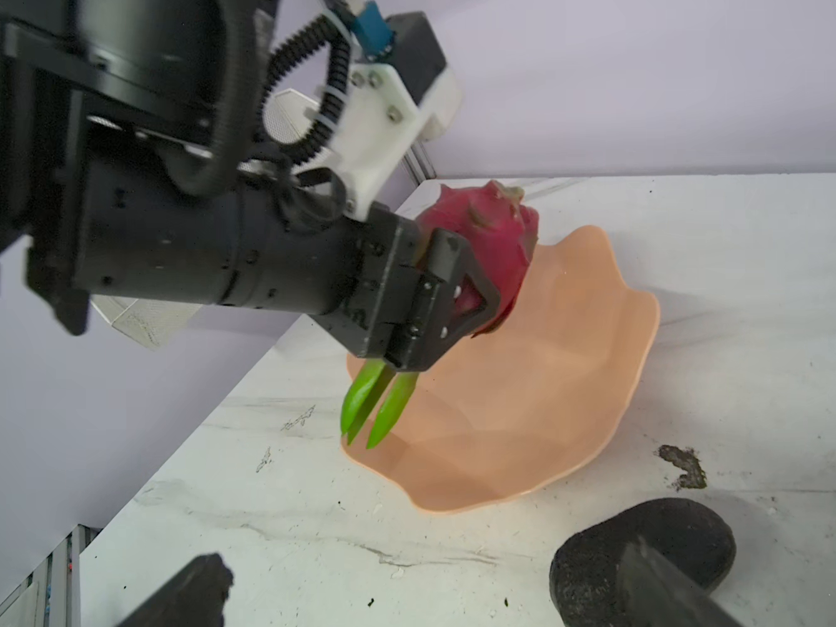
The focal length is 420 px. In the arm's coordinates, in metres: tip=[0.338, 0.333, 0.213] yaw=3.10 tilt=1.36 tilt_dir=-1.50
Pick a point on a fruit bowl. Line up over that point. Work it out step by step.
Fruit bowl: at (540, 398)
Spot straight below the gripper: below the image
Gap right in the image ≈ 0.015 m
Gap up in the image ≈ 0.192 m
Image right, in the arm's axes = (cos(yaw), sin(yaw)) = (cos(3.10), sin(3.10)) = (-0.999, 0.042)
Image up, in the arm's axes = (-sin(yaw), cos(yaw)) = (-0.042, -0.999)
Move = gap right × image right + gap up × image up = 0.015 × (-0.999, 0.042) + 0.192 × (-0.042, -0.999) = (-0.023, -0.191) m
Goal = tip + move = (0.338, 0.333) + (-0.023, -0.191) = (0.315, 0.142) m
Length of the move = √((-0.023)² + (-0.191)²) = 0.192 m
Lined up already (within 0.02 m)? 0.192 ≥ 0.02, so no
